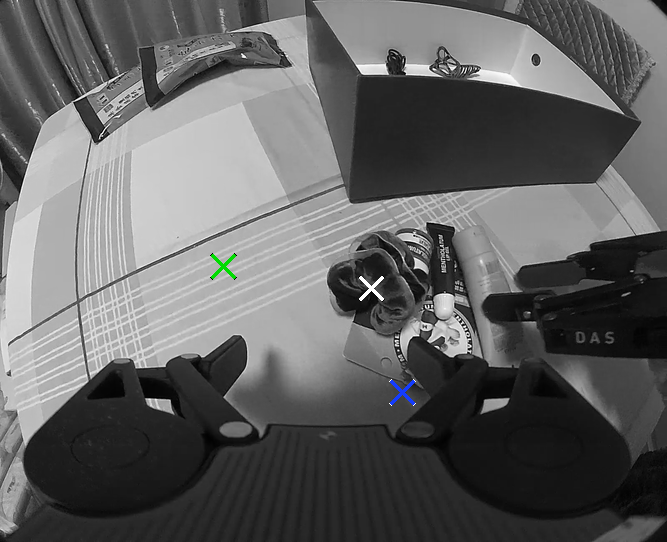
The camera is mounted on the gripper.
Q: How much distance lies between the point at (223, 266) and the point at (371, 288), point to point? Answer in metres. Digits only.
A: 0.110
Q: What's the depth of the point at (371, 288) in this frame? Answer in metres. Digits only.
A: 0.173
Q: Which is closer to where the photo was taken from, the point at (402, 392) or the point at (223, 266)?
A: point at (402, 392)
